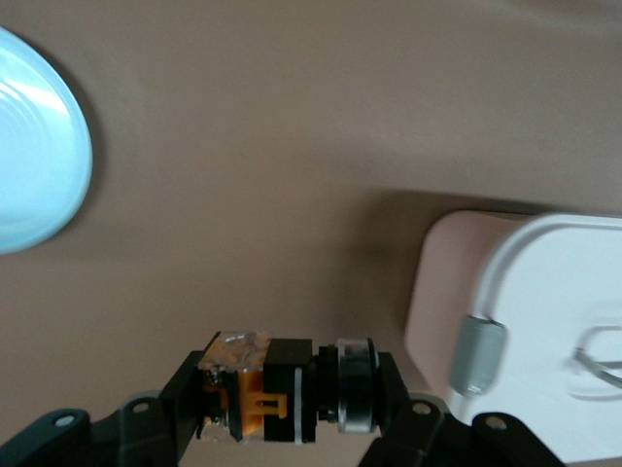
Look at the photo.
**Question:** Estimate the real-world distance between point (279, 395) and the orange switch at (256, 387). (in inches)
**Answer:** 0.4 inches

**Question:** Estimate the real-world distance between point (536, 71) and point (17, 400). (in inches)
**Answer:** 25.3 inches

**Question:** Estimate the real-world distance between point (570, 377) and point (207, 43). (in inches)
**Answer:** 17.1 inches

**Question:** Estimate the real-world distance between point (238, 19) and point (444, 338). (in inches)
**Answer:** 13.7 inches

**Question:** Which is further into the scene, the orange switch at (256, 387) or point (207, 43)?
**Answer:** point (207, 43)

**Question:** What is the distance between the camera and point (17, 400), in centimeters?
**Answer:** 37.4 centimeters

